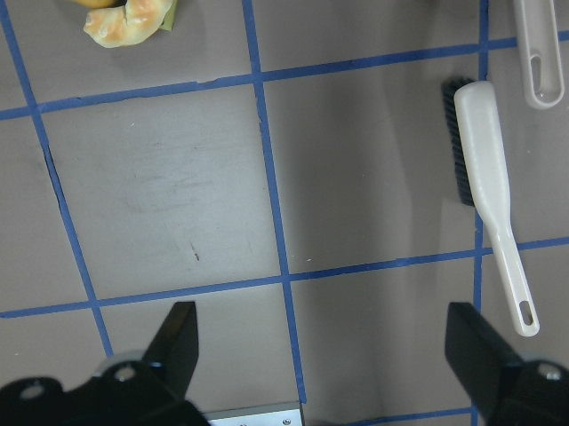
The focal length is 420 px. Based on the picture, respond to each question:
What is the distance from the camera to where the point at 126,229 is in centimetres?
48.5

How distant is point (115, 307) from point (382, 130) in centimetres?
38.7

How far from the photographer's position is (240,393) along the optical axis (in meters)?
0.564

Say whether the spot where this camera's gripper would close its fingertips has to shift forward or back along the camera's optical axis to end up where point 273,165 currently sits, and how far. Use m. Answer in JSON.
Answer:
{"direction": "forward", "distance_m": 0.309}

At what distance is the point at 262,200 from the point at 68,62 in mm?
247

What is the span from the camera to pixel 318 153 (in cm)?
46.6

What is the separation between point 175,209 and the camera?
48.0 centimetres

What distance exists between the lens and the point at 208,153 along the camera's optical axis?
46.1 centimetres

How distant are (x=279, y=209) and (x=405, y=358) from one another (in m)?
0.269

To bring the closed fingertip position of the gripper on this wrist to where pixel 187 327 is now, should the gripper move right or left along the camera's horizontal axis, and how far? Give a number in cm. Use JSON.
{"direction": "left", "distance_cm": 4.4}

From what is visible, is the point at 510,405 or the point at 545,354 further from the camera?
the point at 545,354

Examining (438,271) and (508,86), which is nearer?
(508,86)

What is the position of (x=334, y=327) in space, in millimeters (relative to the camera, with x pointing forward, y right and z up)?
(536, 55, -149)

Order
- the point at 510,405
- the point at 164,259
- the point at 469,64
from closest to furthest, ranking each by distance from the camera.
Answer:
the point at 510,405, the point at 469,64, the point at 164,259

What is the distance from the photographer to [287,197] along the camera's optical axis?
18.91 inches

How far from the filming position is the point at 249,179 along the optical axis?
472 millimetres

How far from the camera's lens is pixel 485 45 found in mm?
437

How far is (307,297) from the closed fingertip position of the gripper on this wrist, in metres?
0.369

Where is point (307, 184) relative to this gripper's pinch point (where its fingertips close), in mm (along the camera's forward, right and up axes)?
(317, 6, 70)

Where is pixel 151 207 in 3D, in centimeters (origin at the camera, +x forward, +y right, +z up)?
(47.7, -16.1, 0.5)

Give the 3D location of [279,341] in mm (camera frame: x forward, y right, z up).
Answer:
(540, -16, -169)

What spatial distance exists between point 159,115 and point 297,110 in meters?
0.148

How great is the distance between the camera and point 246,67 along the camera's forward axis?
1.428 feet

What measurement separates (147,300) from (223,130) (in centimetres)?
23.3

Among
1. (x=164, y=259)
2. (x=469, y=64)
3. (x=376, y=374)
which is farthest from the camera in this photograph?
(x=376, y=374)

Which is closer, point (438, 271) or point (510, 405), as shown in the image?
point (510, 405)

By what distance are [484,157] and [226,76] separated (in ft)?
0.906
